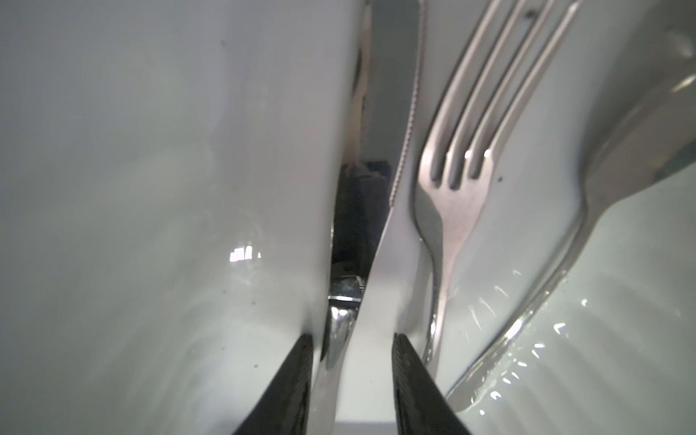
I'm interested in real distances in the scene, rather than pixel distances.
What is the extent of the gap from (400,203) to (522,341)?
0.323 ft

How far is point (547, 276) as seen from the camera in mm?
92

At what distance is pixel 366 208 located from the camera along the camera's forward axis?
0.068 metres

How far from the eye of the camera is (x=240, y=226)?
0.070m

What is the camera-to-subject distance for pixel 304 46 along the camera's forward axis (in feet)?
0.167

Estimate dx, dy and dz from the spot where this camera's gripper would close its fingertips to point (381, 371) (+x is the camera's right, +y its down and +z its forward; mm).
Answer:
(14, 18, 16)

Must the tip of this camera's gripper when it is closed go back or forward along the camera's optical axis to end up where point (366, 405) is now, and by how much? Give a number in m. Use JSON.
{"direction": "forward", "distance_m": 0.030}

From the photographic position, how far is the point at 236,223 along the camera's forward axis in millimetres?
69

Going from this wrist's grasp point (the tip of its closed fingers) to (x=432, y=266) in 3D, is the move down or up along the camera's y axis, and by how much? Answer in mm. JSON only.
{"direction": "up", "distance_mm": 32}

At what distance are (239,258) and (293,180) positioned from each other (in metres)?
0.030

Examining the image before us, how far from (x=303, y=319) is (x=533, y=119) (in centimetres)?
9.1

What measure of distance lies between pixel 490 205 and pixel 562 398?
106mm

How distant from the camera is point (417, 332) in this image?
100mm

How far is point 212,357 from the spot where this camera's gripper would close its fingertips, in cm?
5.4

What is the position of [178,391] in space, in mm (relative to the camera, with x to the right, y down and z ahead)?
(-74, 73, 104)

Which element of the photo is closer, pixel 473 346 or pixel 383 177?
pixel 383 177

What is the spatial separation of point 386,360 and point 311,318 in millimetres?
44

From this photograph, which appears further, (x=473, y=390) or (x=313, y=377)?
(x=473, y=390)

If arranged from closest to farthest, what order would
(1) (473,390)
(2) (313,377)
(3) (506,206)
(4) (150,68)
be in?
(4) (150,68), (3) (506,206), (2) (313,377), (1) (473,390)

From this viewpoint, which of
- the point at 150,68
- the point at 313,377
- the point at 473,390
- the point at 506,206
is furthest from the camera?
the point at 473,390

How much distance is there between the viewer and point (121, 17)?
0.046 m

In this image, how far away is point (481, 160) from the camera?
6.6 centimetres

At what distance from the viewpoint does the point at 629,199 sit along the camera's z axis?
7.8 cm

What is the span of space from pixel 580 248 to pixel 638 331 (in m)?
0.040

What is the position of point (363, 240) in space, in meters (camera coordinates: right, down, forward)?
(0.003, 0.008, 0.072)

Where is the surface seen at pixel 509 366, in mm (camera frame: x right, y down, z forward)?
(79, 74, 122)

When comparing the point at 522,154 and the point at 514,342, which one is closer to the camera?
the point at 522,154
